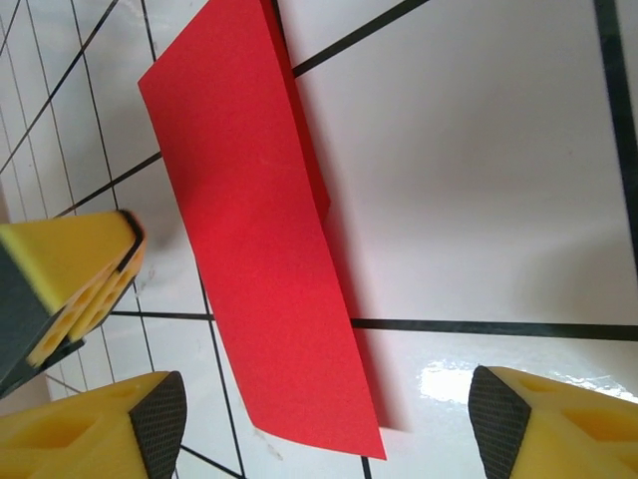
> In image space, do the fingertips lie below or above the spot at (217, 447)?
In the picture, the fingertips are above the spot at (217, 447).
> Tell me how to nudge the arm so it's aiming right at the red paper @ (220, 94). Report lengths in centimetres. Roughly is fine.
Just 5cm left and 5cm up.
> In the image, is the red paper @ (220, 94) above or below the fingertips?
The red paper @ (220, 94) appears above the fingertips in the image.
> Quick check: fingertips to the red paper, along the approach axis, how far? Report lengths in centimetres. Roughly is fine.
Roughly 13cm.
